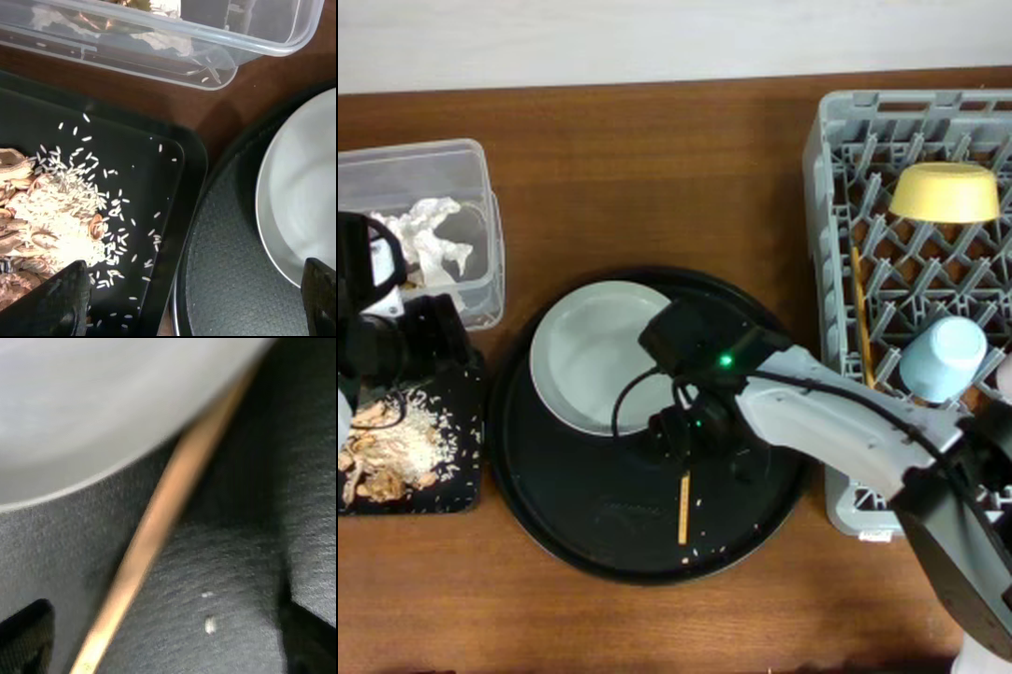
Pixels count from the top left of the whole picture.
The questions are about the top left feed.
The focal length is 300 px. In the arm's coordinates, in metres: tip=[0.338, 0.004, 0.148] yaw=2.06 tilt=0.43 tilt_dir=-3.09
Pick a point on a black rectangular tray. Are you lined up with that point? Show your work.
Black rectangular tray: at (160, 168)
Spot straight below the gripper: (160, 197)
Offset right in the image ≈ 0.000 m
Offset up in the image ≈ 0.024 m
Image right, in the arm's axes = (cos(yaw), sin(yaw)) = (cos(2.06), sin(2.06)) = (-0.470, 0.883)
Image up, in the arm's axes = (-sin(yaw), cos(yaw)) = (-0.883, -0.470)
Move = offset right × image right + offset up × image up = 0.000 × (-0.470, 0.883) + 0.024 × (-0.883, -0.470) = (-0.021, -0.011) m
Goal = tip + move = (0.338, 0.004) + (-0.021, -0.011) = (0.317, -0.007) m
Length of the move = √((-0.021)² + (-0.011)²) = 0.024 m
Lined up (within 0.02 m)? 0.024 ≥ 0.02, so no
